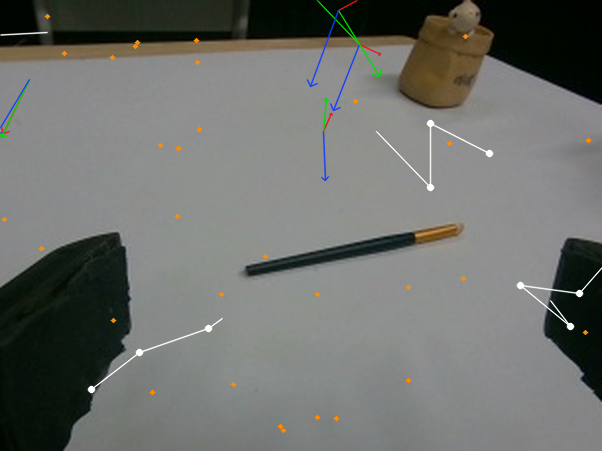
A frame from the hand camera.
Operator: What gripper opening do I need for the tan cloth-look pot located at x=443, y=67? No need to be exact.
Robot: 3 inches
